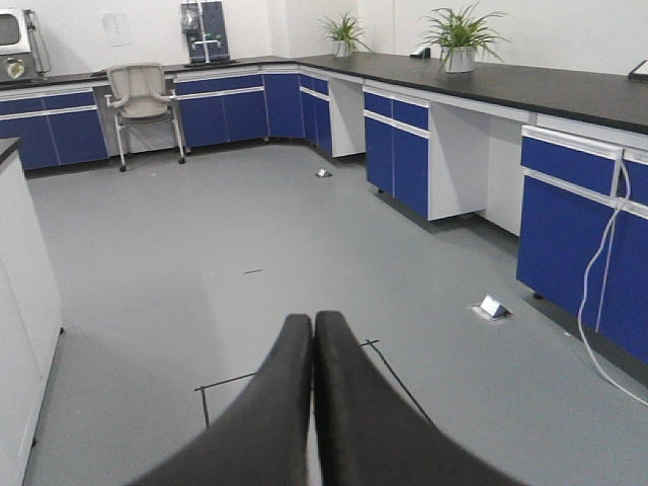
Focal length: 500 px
Query: Checking: how far is point 204,223 from my camera right now? Measure in cm.
Result: 301
Query: Okay, point 184,105 versus point 277,287: which one's closer to the camera?
Result: point 277,287
Query: Is point 557,209 more distant from the camera than 70 cm?
Result: Yes
Query: What's the as-the-crow-flies distance from point 575,27 to point 204,223? Measure in cm.
Result: 217
Query: Please report the distance between the lens and point 575,27. Measure in cm.
Result: 217
Query: Who's closer to the camera, point 491,225 or point 454,270?
Result: point 454,270
